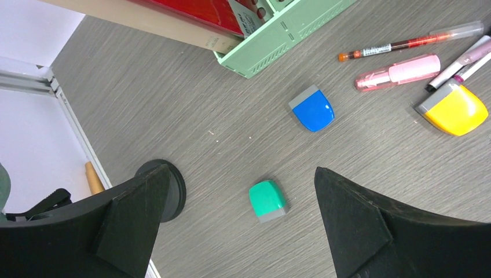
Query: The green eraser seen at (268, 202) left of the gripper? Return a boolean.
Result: False
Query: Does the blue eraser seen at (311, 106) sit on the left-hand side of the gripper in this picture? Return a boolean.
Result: False
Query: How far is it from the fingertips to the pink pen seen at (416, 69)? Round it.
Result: 25 cm.
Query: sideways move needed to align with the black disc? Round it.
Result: Left by 11 cm.
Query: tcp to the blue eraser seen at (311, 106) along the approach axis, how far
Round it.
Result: 15 cm.
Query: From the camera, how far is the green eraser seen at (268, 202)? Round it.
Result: 34 cm.
